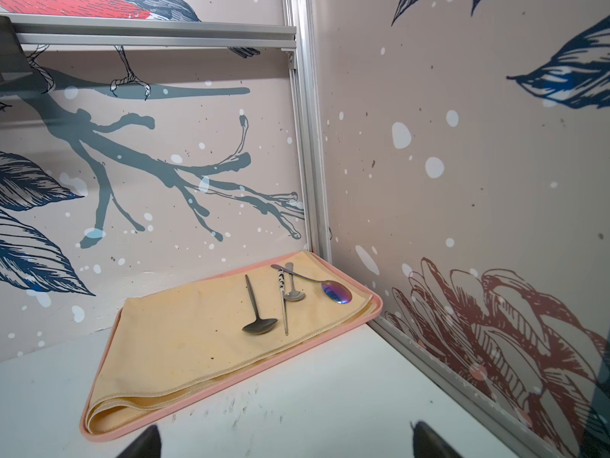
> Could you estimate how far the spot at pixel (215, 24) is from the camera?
15.9 inches
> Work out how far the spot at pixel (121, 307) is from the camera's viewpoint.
18.3 inches
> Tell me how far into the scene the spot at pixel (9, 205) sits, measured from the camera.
14.5 inches
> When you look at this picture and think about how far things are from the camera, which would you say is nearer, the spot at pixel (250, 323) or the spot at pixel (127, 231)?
The spot at pixel (250, 323)
